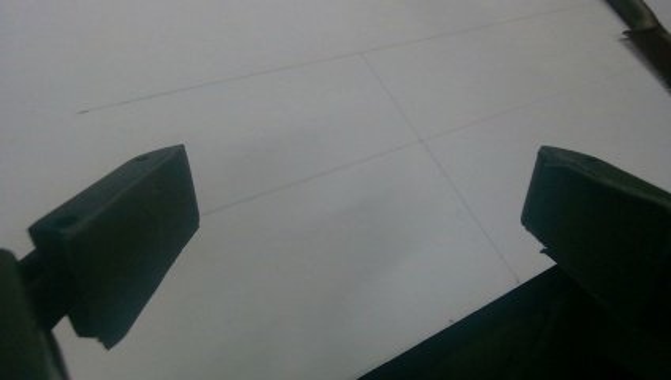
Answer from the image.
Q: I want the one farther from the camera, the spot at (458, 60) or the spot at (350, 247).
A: spot at (458, 60)
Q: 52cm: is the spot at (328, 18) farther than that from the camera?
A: no
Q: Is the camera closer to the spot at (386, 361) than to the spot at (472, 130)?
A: yes
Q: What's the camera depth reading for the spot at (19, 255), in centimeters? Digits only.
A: 16.0
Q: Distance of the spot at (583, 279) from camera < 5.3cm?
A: no
